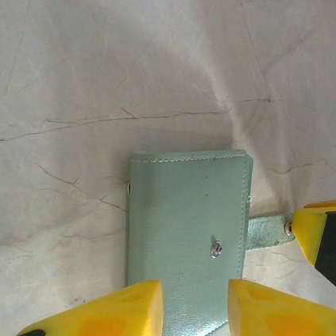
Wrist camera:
> How far to go forward till I'm level with the card holder near (189, 217)?
a) 2.6 centimetres
b) 3.8 centimetres
c) 5.6 centimetres
c
> How far to go forward till I'm level with the small metal snap near (215, 247)?
a) 12.0 centimetres
b) 6.1 centimetres
b
> How far laterally do the gripper fingers have to travel to be aligned with the card holder near (189, 217)?
Left by 0.2 centimetres.
> Left or right of the claw is the small metal snap near (215, 247)?
a) left
b) right
b
